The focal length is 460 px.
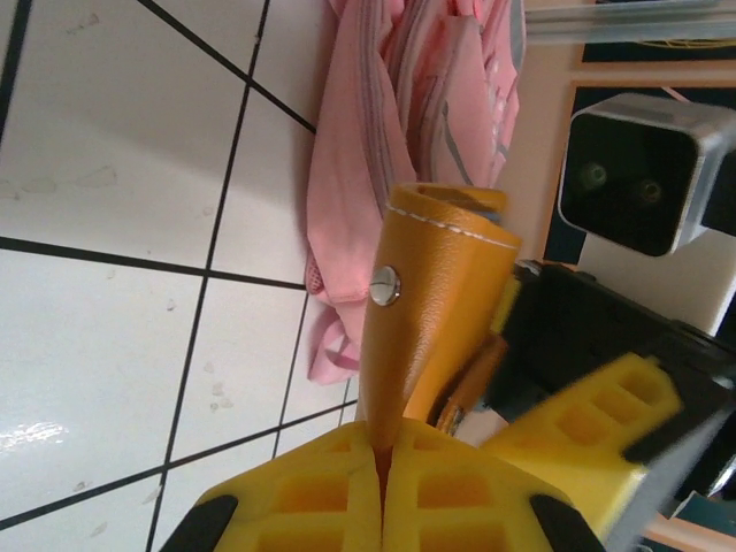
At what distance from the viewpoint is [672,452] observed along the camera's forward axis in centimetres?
10.2

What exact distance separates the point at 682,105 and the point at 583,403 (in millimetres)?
99

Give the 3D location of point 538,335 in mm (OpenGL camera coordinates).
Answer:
(68, -22, -178)

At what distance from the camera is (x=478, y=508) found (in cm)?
6.1

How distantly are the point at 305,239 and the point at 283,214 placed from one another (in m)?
0.031

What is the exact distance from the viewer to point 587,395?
0.382 feet

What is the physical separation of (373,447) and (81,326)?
14.7 centimetres

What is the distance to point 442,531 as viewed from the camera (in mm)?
59

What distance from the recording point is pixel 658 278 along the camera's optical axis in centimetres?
15.6

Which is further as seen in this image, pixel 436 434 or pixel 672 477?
pixel 672 477

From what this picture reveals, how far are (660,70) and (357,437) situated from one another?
0.896 meters

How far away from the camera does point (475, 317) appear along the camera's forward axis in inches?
3.45

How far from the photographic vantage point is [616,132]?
0.447ft

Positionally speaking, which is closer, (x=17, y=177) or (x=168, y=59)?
(x=17, y=177)

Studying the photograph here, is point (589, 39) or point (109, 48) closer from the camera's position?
point (109, 48)

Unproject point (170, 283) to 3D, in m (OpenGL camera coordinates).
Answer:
(-0.090, -0.002, -0.209)

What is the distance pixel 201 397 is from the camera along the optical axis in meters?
0.242
